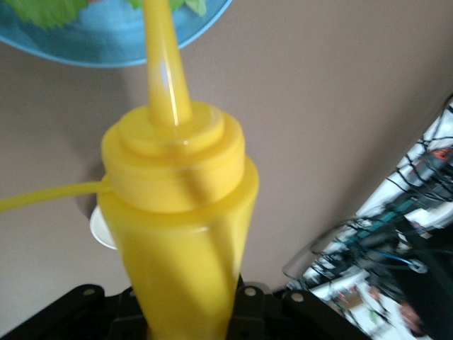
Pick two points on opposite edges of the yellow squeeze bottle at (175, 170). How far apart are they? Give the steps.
Real size ≈ 4.2 cm
Opposite edges: (105, 165), (257, 178)
Apparent size = √((257 − 105)² + (178 − 165)²) = 153 px
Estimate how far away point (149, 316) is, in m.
0.091
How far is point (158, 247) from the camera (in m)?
0.071
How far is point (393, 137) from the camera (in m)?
0.515
